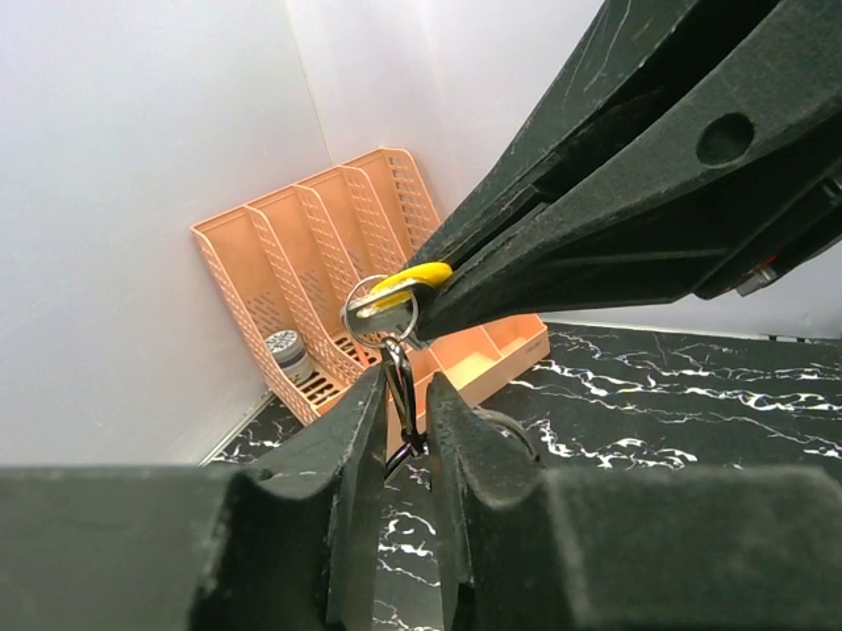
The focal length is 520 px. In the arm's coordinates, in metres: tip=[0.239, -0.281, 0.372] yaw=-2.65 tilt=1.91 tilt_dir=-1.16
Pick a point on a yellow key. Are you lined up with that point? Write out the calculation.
Yellow key: at (415, 275)
Where the gripper would land, going straight down: (405, 384)
Offset right in the picture: about 0.011 m
Offset up in the picture: about -0.006 m (as if seen from straight overhead; perspective puts the point's pixel above the landing spot)
Picture right, in the arm's axes = (cos(yaw), sin(yaw)) = (cos(-2.65), sin(-2.65)) = (-0.882, -0.472)
Picture up, in the arm's axes = (-sin(yaw), cos(yaw)) = (0.472, -0.882)
Move = offset right * picture right + offset up * picture up = 0.011 * (-0.882, -0.472) + (-0.006) * (0.472, -0.882) = (-0.013, 0.000) m
Goal = tip + move = (0.239, -0.281) + (-0.013, 0.000) = (0.226, -0.281) m
Length of the move = sqrt((-0.013)^2 + 0.000^2) = 0.013 m
Lined up (within 0.02 m)? 0.013 < 0.02, so yes
